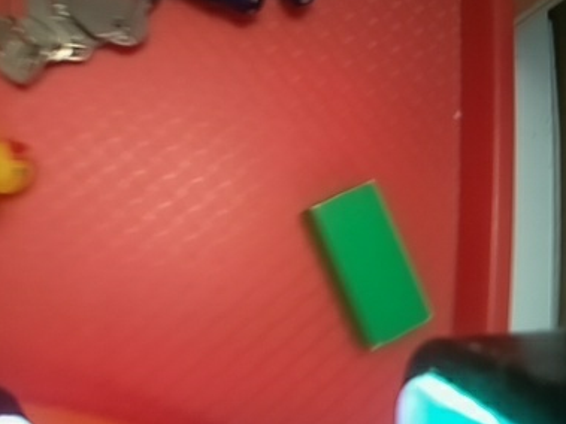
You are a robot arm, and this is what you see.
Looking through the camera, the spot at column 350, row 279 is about 193 mm away.
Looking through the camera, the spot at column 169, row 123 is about 194 mm away.
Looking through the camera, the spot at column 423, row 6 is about 235 mm away.
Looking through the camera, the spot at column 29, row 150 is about 176 mm away.
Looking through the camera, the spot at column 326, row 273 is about 201 mm away.
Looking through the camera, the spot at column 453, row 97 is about 232 mm away.
